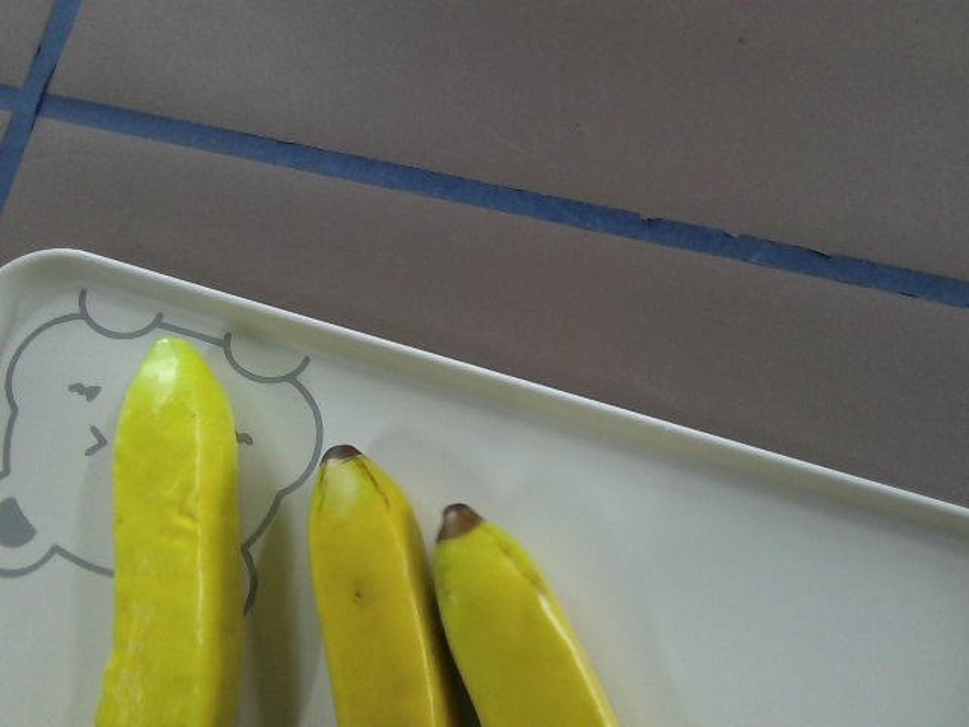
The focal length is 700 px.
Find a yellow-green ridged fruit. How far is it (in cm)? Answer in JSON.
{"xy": [523, 665], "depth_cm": 19.1}
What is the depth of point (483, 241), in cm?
25.2
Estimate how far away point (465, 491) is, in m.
0.235
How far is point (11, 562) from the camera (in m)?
0.232
